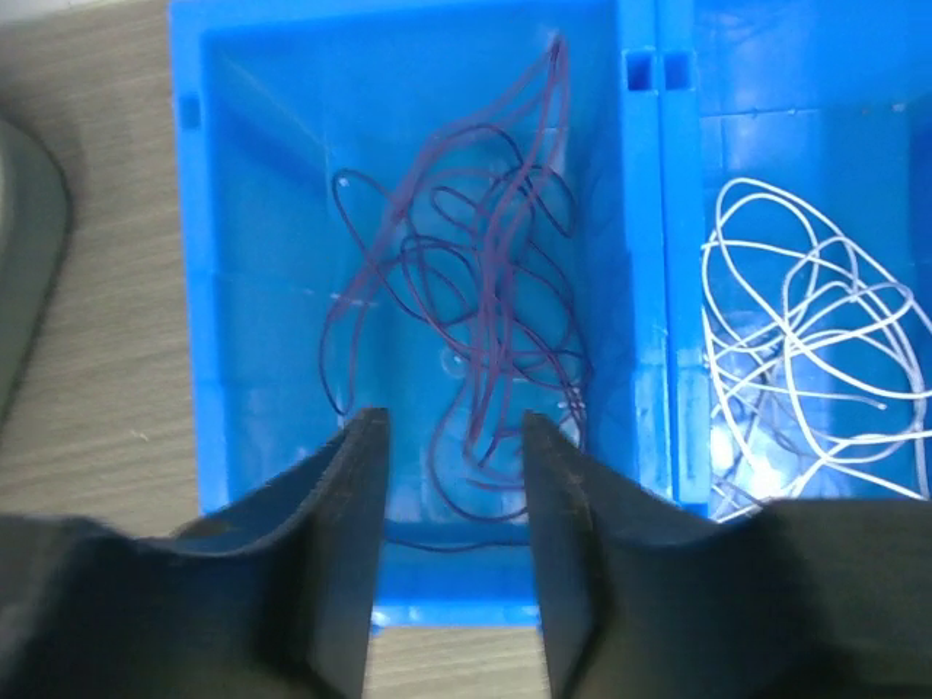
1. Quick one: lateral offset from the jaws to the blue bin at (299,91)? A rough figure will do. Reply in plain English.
Approximately 0.06 m to the left.
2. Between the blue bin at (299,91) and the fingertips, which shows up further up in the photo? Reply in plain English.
In the photo, the blue bin at (299,91) appears further up.
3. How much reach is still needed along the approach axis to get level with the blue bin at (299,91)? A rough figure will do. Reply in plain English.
The blue bin at (299,91): 0.13 m.
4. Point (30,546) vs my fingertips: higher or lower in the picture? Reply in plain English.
Point (30,546) is lower in the picture.
